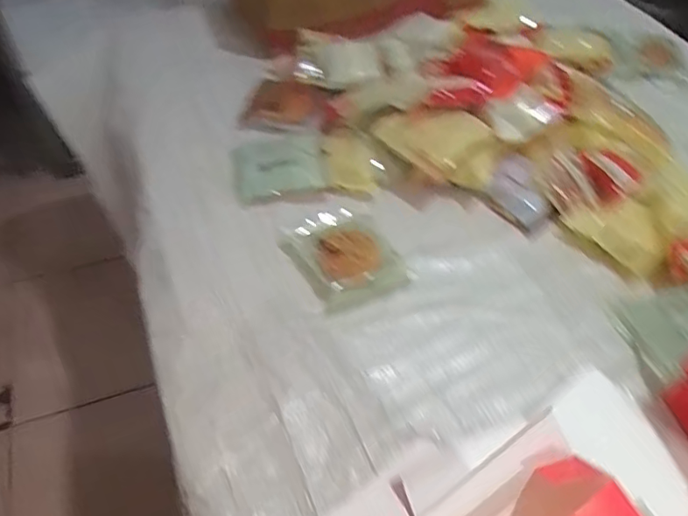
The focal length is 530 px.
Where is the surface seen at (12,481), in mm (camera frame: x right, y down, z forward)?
(-701, 473, 1120)

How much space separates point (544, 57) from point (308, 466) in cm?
61.2

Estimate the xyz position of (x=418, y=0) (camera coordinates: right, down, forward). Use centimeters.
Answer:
(12.0, -41.5, 85.1)

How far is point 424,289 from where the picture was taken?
59.1 centimetres

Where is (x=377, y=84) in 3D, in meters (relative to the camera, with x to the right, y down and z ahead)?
(0.044, -0.228, 0.695)

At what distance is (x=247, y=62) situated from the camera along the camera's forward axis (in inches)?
38.50

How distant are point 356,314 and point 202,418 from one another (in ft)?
0.617

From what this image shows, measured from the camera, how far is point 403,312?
1.891 ft

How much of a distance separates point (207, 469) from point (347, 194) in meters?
0.375

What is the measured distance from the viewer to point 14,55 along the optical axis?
3.805 feet

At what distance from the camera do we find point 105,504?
44.95 inches

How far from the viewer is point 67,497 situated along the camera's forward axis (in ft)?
3.725

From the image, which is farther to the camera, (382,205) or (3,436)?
(3,436)

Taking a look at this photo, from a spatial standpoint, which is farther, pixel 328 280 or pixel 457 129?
pixel 457 129

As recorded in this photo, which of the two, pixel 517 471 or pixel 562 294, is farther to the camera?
pixel 562 294

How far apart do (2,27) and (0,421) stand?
83.2cm

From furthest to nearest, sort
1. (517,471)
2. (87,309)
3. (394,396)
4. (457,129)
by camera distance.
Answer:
(87,309)
(457,129)
(394,396)
(517,471)

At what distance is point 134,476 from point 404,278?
2.946ft

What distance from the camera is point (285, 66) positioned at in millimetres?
920

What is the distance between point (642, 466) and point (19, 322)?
4.163 ft

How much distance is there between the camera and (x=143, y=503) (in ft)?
3.774

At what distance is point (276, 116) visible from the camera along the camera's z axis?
0.775 metres

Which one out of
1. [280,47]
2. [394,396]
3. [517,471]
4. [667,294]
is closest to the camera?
[517,471]
